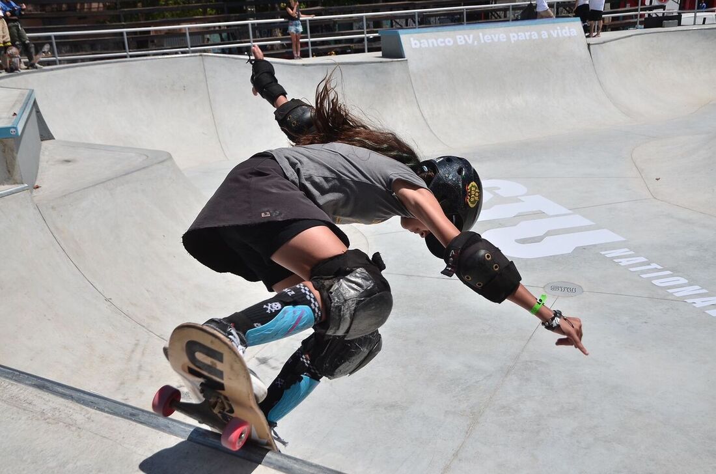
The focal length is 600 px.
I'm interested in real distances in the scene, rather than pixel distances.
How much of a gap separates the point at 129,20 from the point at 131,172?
1525cm

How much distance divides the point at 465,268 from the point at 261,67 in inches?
110

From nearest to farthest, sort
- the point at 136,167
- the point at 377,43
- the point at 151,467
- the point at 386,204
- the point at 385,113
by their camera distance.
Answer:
1. the point at 151,467
2. the point at 386,204
3. the point at 136,167
4. the point at 385,113
5. the point at 377,43

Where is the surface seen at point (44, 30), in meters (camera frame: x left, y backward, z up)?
(8.62, -16.58, 5.69)

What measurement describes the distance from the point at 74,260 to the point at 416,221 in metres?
2.85

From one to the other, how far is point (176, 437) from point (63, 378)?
1.79 meters

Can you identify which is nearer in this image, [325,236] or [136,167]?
[325,236]

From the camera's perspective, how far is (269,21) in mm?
13102

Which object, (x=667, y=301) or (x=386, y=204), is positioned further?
(x=667, y=301)

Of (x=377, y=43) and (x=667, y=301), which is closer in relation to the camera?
(x=667, y=301)

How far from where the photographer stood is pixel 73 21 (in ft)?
57.3

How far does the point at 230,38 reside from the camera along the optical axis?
54.4ft

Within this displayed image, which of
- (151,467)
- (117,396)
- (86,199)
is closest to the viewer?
(151,467)

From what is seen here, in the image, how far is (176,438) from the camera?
223cm

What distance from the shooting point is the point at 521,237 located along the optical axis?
6.70 m

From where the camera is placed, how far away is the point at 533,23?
14.3 m

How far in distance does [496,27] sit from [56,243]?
39.6 feet

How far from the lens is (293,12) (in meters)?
13.5

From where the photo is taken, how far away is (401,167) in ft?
8.23

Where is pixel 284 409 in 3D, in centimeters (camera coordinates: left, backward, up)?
(32, -261, -75)

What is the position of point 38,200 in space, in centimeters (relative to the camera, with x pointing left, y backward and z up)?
(246, -464, 28)

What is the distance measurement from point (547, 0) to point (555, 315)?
16274mm

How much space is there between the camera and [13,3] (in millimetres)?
10898
